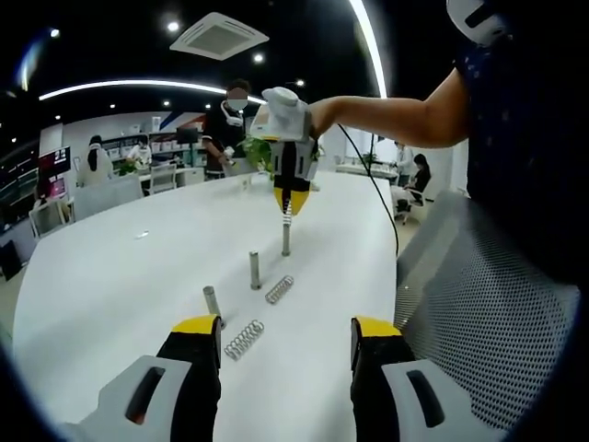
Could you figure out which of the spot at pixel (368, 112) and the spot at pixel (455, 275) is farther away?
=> spot at pixel (368, 112)
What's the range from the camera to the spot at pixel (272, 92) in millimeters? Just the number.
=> 200
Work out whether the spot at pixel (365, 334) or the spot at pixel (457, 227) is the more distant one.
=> spot at pixel (457, 227)
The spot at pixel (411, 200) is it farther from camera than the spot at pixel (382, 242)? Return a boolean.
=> true
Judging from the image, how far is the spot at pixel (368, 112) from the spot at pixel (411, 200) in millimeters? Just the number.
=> 3528
